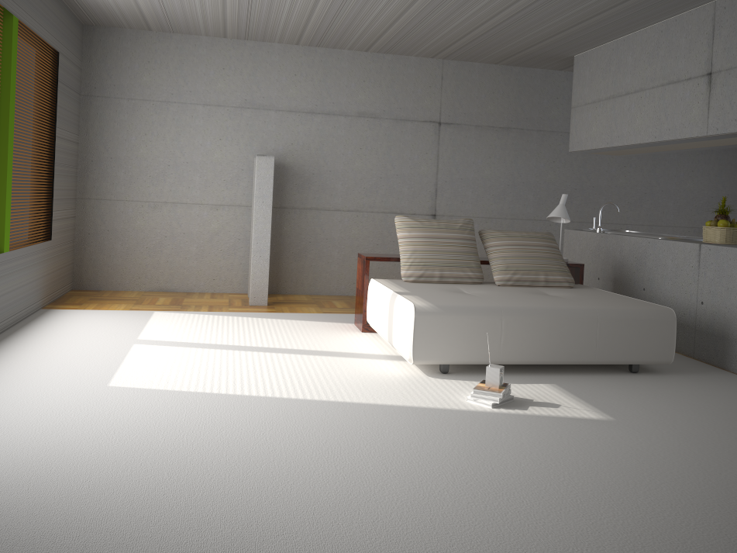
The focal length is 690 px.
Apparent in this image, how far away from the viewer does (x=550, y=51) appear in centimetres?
802

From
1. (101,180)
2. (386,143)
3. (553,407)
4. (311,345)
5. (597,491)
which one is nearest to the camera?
(597,491)

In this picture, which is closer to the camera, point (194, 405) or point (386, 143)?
point (194, 405)

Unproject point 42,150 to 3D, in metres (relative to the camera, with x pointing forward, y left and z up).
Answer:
(7.36, 3.53, 1.36)

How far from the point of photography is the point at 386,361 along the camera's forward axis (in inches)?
213

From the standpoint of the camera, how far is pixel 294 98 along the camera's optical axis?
27.8 feet

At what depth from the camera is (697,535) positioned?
2783 mm

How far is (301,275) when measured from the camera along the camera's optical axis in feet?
28.8

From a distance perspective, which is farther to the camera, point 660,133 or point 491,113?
point 491,113

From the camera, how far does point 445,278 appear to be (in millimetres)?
6272

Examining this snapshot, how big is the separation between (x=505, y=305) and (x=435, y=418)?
1367 millimetres

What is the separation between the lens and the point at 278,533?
264cm

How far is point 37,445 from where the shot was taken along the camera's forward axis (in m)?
3.37

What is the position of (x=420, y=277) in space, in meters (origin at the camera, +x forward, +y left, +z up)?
(6.22, -0.47, 0.00)

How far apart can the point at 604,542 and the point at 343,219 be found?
645cm

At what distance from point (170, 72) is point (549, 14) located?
4488mm

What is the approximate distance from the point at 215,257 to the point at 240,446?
209 inches

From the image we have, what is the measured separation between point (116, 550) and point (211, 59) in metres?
6.86

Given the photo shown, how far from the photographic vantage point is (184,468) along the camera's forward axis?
10.4ft

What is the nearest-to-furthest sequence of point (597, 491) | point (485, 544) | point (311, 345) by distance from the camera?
point (485, 544) < point (597, 491) < point (311, 345)

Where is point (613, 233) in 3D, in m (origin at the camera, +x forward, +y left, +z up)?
(7.53, -2.71, 0.47)

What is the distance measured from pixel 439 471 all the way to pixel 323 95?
20.4ft

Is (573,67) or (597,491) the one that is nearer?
(597,491)
